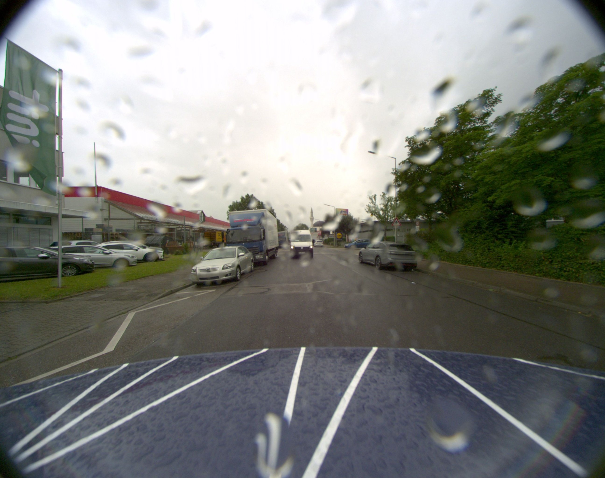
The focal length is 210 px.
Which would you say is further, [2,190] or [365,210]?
[365,210]

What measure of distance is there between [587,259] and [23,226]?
30.9 metres

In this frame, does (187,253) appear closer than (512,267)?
No

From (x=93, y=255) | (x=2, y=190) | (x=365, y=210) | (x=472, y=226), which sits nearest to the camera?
(x=472, y=226)

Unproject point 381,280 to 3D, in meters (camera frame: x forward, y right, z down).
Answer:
(8.62, 3.14, 1.60)

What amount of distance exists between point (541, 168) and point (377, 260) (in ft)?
23.8

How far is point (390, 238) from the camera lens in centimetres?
3820

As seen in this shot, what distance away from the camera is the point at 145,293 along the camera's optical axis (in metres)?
7.21

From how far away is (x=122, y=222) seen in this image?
31759 millimetres

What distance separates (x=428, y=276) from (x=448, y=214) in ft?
32.4

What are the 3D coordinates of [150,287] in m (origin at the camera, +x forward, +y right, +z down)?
(8.07, -5.83, 1.75)

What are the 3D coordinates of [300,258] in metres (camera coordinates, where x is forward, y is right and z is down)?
(17.96, -0.29, 1.44)

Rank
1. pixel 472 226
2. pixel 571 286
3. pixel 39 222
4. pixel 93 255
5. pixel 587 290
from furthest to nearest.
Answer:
pixel 39 222 → pixel 93 255 → pixel 472 226 → pixel 571 286 → pixel 587 290

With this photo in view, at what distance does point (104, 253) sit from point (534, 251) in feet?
67.1

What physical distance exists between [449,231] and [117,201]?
40.3 meters

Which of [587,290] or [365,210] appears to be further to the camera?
[365,210]

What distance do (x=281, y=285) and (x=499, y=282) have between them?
26.5ft

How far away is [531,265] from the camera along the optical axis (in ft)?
25.7

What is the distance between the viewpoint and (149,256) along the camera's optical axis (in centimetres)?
1547

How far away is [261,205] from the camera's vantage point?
136ft

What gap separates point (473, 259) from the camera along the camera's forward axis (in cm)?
1047

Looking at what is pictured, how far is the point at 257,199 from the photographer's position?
42.2 m

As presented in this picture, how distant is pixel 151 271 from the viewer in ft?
37.9
